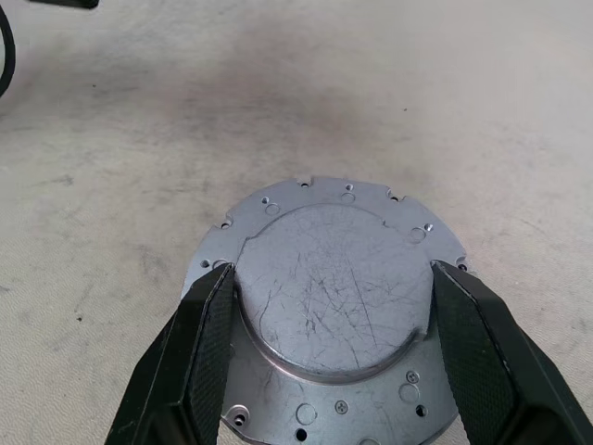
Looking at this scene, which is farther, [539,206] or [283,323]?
[539,206]

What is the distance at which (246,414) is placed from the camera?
0.251 ft

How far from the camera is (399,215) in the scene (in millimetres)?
104

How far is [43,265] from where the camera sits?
109 mm

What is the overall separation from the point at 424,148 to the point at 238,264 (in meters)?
0.092

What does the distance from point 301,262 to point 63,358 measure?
6.5cm

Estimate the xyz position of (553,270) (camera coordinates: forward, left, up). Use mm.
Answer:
(111, -81, -15)

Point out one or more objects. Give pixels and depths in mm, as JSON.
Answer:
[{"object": "motor housing", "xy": [326, 306], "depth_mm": 85}]

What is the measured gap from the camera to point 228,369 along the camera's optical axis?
3.18 inches

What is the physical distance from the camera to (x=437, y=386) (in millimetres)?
77

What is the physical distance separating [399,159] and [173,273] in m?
0.091

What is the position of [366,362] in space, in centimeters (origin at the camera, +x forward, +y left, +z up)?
(7.8, -1.6, -3.0)

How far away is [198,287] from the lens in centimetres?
7.8

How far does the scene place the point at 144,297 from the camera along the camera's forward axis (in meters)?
0.103

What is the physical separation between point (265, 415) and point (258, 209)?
53mm

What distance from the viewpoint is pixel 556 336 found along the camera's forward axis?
0.099 m

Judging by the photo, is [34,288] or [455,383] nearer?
[455,383]
